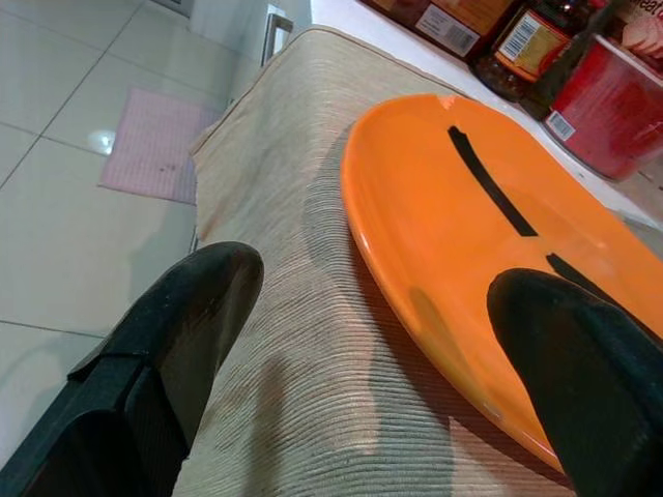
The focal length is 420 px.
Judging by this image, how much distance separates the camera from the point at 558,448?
78mm

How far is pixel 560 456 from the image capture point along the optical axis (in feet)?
0.256

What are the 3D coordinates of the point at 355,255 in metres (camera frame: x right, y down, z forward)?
(0.008, 0.001, 0.149)

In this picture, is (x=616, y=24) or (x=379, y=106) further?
(x=616, y=24)

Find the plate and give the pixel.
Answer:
(445,227)

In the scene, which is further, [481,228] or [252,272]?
[481,228]

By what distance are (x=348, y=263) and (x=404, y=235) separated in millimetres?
32

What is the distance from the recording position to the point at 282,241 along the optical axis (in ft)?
0.567

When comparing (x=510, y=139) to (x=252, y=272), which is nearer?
(x=252, y=272)

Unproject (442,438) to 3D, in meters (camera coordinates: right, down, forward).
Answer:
(0.030, 0.052, 0.114)

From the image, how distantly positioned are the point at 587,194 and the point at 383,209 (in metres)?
0.185

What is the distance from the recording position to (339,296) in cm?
13.7

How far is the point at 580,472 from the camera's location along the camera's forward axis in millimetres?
72

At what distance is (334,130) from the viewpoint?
0.207m

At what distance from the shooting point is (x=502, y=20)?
424 millimetres

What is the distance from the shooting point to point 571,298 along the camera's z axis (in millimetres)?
80

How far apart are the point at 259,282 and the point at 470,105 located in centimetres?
22.0

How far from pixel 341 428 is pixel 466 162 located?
0.600ft
